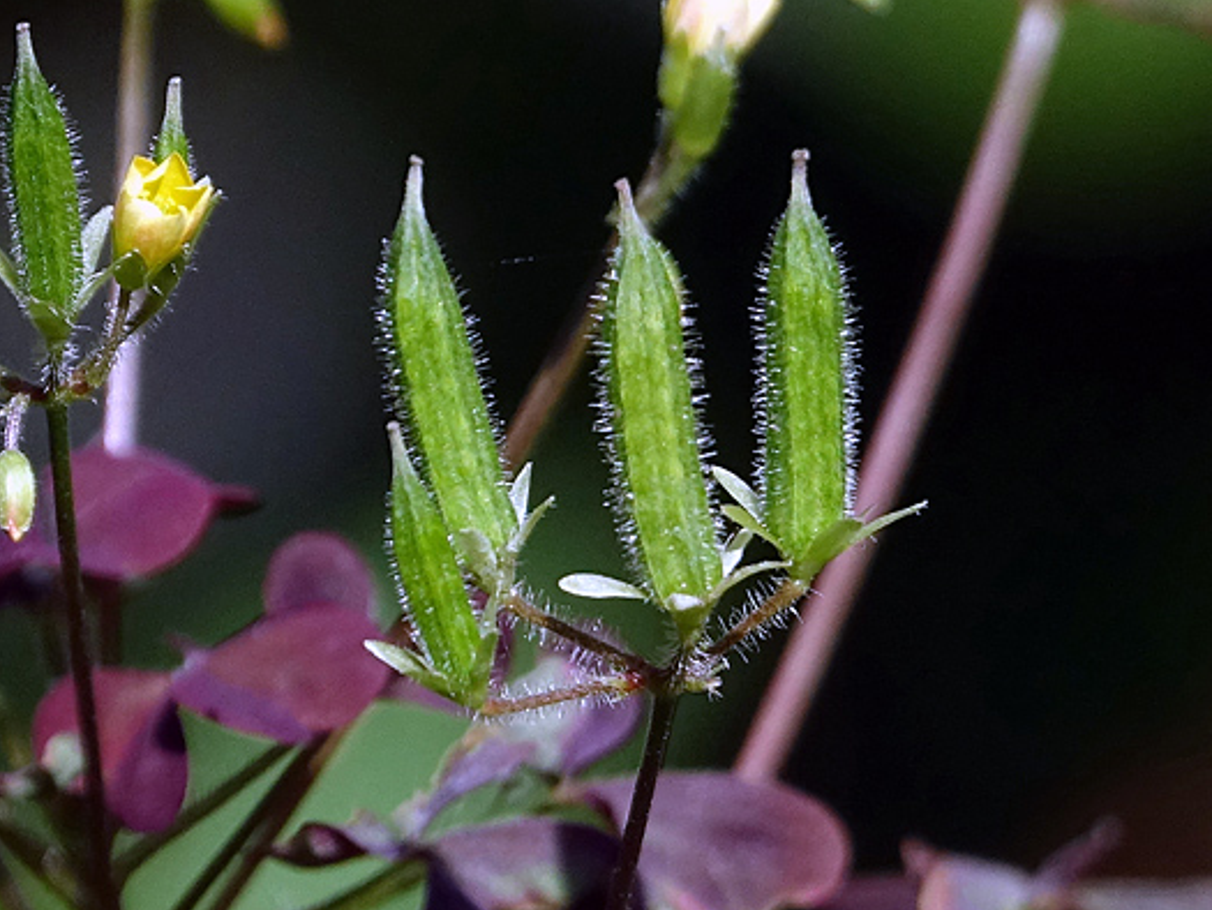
How long do you think the green seed pod at [656, 423] is? No need to be exact.
approx. 1 cm
Depth estimate for the green seed pod at [656, 423], please. No need to be exact.
approx. 10 cm
What is the distance between the camera and the reddish plant stem at [869, 483]? No need to be exact.
approx. 12 cm
